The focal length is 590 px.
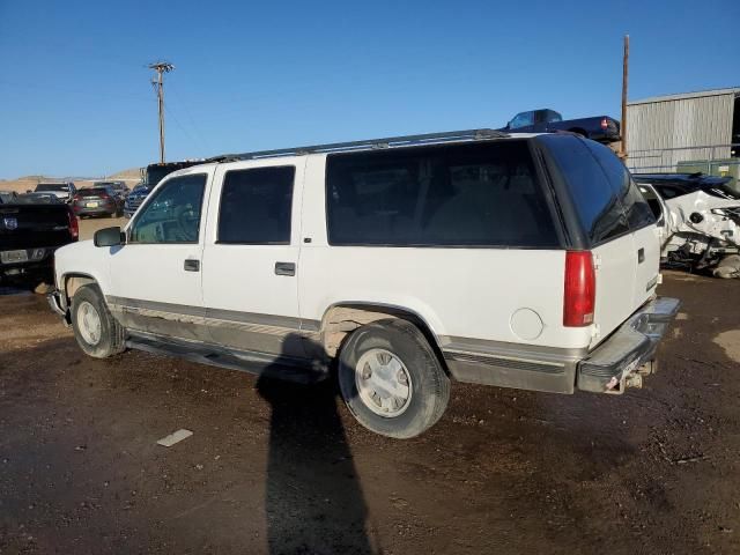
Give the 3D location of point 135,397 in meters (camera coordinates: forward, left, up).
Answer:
(4.98, 1.99, -1.02)

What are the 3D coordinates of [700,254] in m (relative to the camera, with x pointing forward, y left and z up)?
(9.58, -5.39, 0.37)

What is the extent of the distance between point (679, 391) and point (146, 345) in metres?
4.59

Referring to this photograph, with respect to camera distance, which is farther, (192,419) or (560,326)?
(192,419)

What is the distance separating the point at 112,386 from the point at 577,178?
168 inches

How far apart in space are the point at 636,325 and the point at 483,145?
1531 millimetres

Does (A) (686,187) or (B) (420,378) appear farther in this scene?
(A) (686,187)

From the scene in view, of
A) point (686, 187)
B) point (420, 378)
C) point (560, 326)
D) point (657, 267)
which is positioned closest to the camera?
point (560, 326)

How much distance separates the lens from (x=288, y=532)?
9.66ft

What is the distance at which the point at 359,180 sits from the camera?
393 cm

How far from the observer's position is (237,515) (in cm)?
312

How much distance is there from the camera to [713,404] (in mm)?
4441

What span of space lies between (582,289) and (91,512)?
289 centimetres

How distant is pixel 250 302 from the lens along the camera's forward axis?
14.5 feet

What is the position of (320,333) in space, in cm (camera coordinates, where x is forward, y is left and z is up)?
(410, 34, -39)

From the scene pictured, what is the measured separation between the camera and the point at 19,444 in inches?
160

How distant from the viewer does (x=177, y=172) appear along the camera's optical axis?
5.03 metres

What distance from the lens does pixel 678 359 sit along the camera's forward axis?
5.55 metres

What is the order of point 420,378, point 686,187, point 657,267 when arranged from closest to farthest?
1. point 420,378
2. point 657,267
3. point 686,187

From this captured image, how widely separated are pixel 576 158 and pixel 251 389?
3249 millimetres

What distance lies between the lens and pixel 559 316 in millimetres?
3129

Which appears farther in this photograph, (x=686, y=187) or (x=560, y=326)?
(x=686, y=187)

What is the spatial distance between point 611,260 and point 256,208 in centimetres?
252
